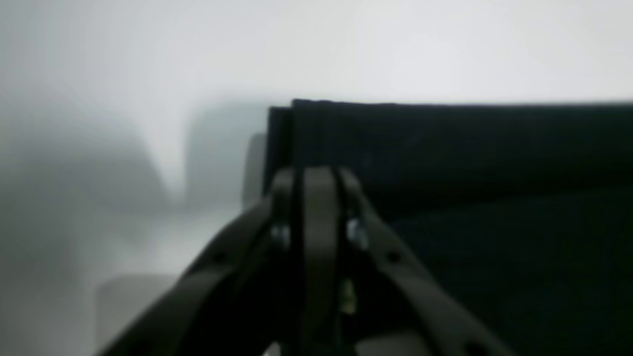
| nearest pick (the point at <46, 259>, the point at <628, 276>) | point at <628, 276> |
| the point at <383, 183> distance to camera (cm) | 16.6 |
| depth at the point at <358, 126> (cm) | 17.4 |
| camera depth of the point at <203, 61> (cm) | 18.8 |
